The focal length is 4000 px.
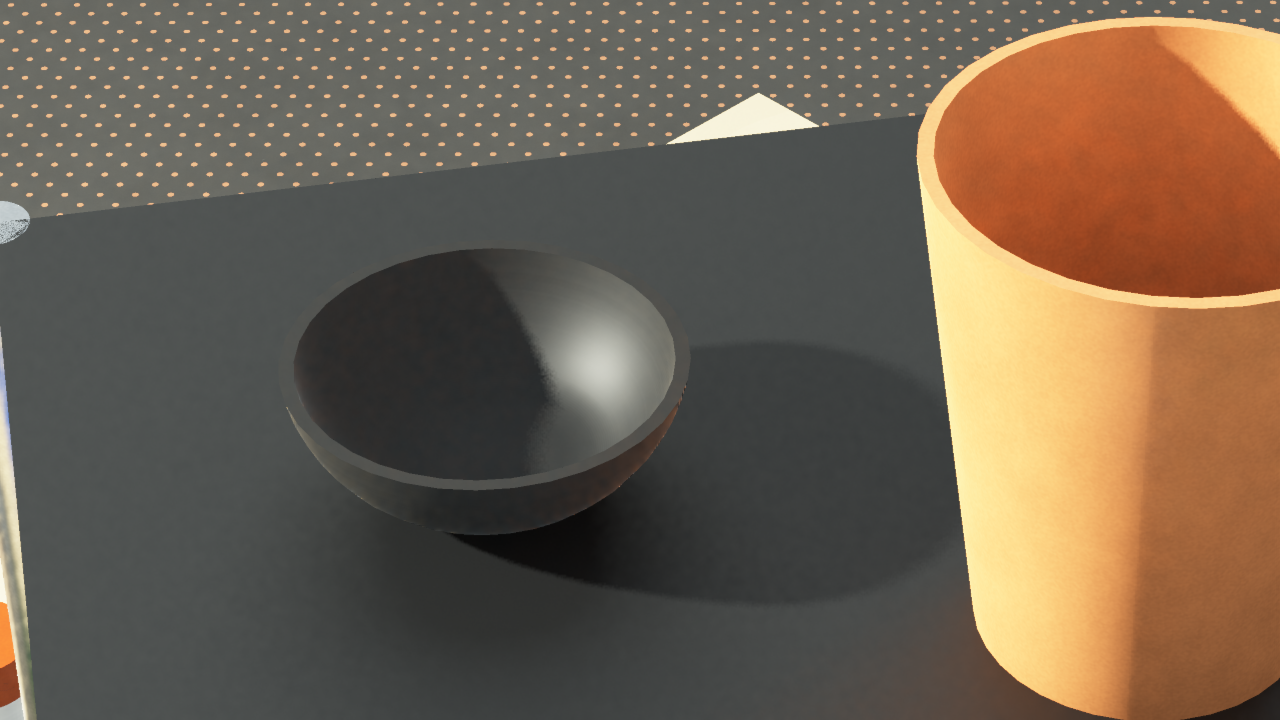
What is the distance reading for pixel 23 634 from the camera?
37.19 inches

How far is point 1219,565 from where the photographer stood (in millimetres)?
718

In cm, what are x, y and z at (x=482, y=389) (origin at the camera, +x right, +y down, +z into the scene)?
(-3.2, 0.6, 82.4)

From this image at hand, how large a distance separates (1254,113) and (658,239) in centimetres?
17.0

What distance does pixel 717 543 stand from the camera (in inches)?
31.11

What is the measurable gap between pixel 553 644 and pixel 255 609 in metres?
0.059

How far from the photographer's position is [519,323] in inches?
32.53

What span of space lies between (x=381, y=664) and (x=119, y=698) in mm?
50

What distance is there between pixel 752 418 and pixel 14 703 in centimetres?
30.4

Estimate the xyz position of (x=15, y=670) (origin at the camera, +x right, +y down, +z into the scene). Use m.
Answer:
(-0.162, 0.081, 1.041)

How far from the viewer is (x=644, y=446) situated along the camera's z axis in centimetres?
77.5

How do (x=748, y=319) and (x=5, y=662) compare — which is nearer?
(x=748, y=319)

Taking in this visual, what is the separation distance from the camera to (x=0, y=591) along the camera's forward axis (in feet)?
4.200

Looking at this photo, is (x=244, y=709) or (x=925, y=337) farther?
(x=925, y=337)

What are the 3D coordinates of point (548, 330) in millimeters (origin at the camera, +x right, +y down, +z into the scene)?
(-19, -6, 825)

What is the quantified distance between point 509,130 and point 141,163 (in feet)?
0.821

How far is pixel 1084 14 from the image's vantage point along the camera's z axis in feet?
9.298

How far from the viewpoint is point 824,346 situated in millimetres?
841

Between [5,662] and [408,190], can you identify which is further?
[5,662]

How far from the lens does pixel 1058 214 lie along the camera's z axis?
0.757 metres

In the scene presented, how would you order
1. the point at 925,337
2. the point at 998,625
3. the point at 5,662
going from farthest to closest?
the point at 5,662 → the point at 925,337 → the point at 998,625

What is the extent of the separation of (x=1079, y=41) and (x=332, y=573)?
0.588 ft

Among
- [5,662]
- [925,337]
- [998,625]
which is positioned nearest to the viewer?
[998,625]
